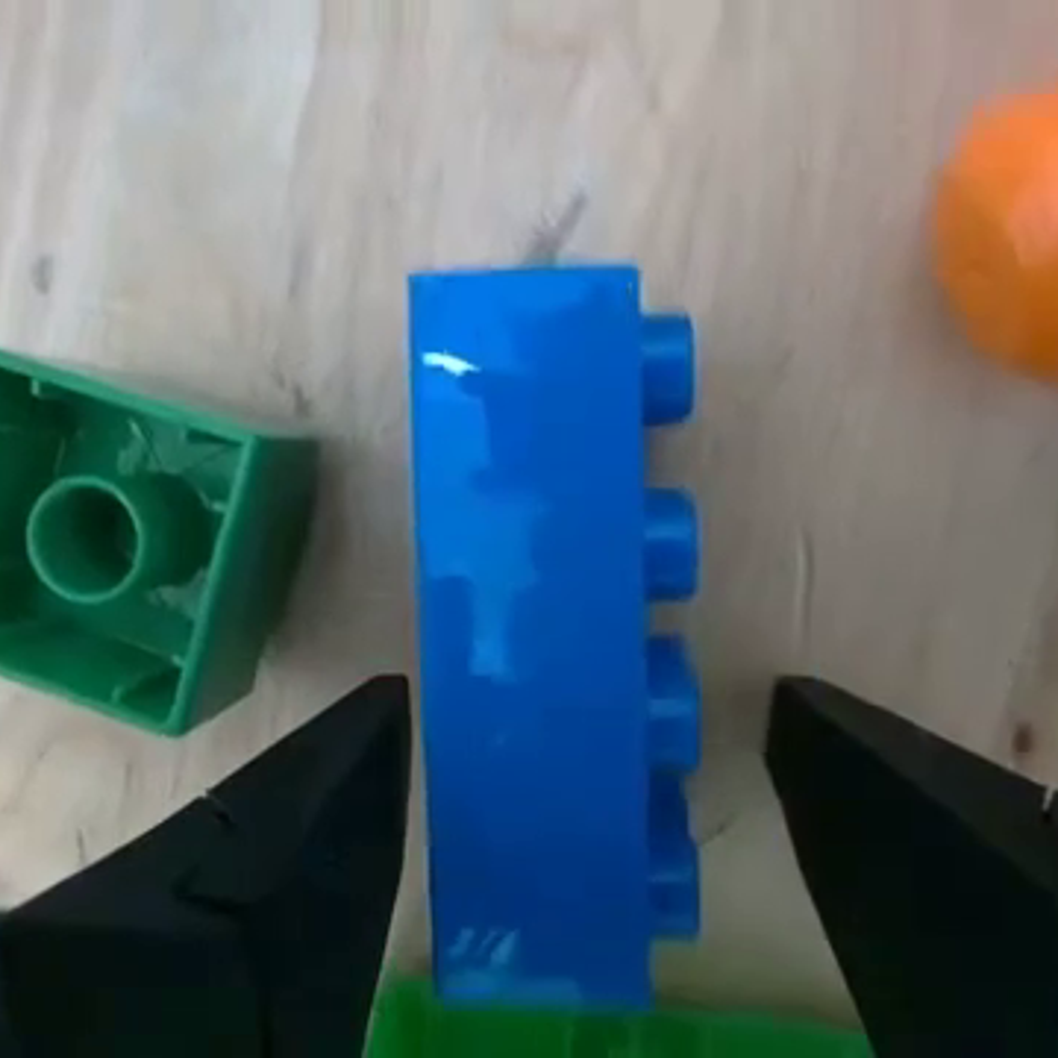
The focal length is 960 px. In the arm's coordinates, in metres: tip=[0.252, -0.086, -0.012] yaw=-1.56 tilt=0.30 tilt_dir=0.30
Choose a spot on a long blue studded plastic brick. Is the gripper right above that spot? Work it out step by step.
Long blue studded plastic brick: pixel (548, 621)
Where the gripper would land: (587, 704)
Gap right in the picture ≈ -0.003 m
Gap up in the picture ≈ 0.013 m
Picture right, in the arm's axes = (cos(yaw), sin(yaw)) = (cos(-1.56), sin(-1.56)) = (0.011, -1.000)
Picture up, in the arm's axes = (-sin(yaw), cos(yaw)) = (1.000, 0.011)
Move = gap right · picture right + gap up · picture up = -0.003 · (0.011, -1.000) + 0.013 · (1.000, 0.011) = (0.013, 0.003) m
New position = tip + move = (0.252, -0.086) + (0.013, 0.003) = (0.265, -0.083) m
Length of the move = √(0.013² + 0.003²) = 0.013 m
Lined up (within 0.02 m)? 0.013 < 0.02, so yes
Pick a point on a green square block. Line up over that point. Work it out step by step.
Green square block: pixel (95, 536)
Where the gripper would land: (587, 704)
Gap right in the picture ≈ -0.052 m
Gap up in the picture ≈ 0.020 m
Picture right, in the arm's axes = (cos(yaw), sin(yaw)) = (cos(-1.56), sin(-1.56)) = (0.011, -1.000)
Picture up, in the arm's axes = (-sin(yaw), cos(yaw)) = (1.000, 0.011)
Move = gap right · picture right + gap up · picture up = -0.052 · (0.011, -1.000) + 0.020 · (1.000, 0.011) = (0.019, 0.052) m
New position = tip + move = (0.252, -0.086) + (0.019, 0.052) = (0.271, -0.034) m
Length of the move = √(0.019² + 0.052²) = 0.055 m
Already lined up (within 0.02 m)? 0.055 ≥ 0.02, so no
